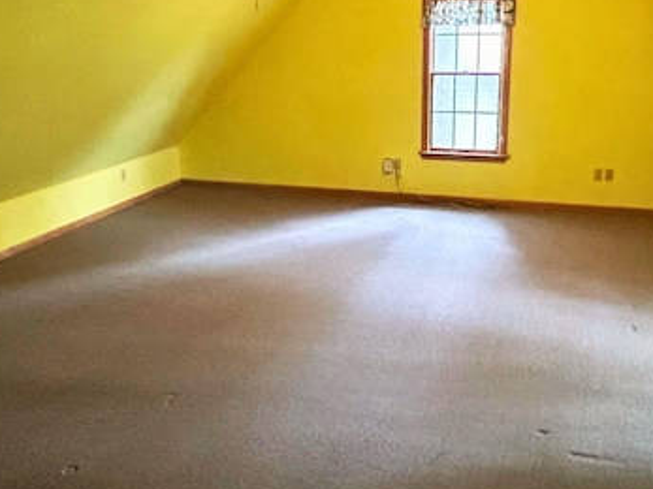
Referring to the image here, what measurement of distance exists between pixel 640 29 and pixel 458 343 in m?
3.48

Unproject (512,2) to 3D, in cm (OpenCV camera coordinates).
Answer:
(156, -202, 624)

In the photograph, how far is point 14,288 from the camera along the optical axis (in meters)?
4.98

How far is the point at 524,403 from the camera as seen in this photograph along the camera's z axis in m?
3.46

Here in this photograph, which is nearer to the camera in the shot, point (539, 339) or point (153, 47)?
point (539, 339)

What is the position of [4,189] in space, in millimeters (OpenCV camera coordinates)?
(-2280, -397, 5388)

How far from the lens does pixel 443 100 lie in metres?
6.82

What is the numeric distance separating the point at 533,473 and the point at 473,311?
1.62 meters

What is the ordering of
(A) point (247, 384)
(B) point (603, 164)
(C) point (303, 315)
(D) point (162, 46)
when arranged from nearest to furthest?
(A) point (247, 384)
(C) point (303, 315)
(D) point (162, 46)
(B) point (603, 164)

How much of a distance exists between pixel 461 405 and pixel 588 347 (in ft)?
3.21

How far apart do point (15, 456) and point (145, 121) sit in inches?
150

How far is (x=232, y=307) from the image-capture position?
182 inches

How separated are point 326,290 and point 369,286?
0.28 meters

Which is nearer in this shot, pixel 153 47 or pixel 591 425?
pixel 591 425

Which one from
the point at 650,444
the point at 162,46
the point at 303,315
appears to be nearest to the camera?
the point at 650,444

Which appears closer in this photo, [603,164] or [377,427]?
[377,427]

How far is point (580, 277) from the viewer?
5.02m

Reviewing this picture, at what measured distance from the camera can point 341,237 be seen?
234 inches

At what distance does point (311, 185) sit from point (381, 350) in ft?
11.9

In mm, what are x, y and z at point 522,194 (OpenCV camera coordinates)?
(1748, -449, 6742)

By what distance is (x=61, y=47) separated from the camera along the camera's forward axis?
4.36 m

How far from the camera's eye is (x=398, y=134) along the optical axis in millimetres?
6955

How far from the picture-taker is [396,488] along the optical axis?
2881 millimetres
